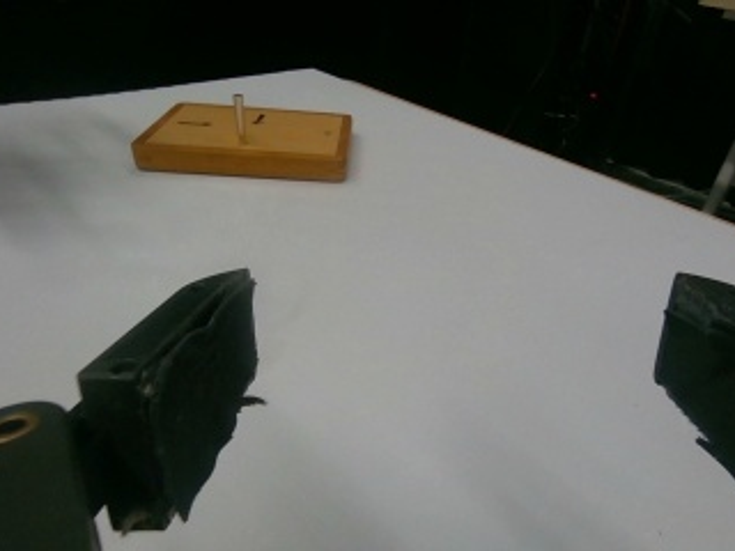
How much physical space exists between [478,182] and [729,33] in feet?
5.486

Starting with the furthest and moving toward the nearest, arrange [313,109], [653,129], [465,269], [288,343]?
[653,129] > [313,109] > [465,269] > [288,343]

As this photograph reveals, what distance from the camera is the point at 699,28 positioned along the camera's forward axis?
5.118 ft

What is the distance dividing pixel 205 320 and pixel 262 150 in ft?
1.180

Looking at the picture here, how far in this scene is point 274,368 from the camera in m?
0.246

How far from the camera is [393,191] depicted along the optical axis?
1.360 ft

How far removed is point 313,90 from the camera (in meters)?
0.641

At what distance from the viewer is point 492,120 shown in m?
1.881

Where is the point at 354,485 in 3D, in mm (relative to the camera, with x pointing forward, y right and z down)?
(196, -5, 82)

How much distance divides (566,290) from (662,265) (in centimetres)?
9.1

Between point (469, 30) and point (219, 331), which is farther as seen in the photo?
point (469, 30)

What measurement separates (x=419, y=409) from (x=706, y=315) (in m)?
0.164

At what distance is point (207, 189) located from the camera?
40.0 centimetres

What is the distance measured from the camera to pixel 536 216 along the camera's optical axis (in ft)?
1.290

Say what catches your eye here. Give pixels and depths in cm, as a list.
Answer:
- thin peg (240, 118): 43.6 cm

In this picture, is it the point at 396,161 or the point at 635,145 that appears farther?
the point at 635,145

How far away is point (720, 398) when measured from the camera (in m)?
0.074

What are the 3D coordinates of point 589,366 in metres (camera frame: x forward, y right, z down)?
(0.255, 0.117, 0.048)
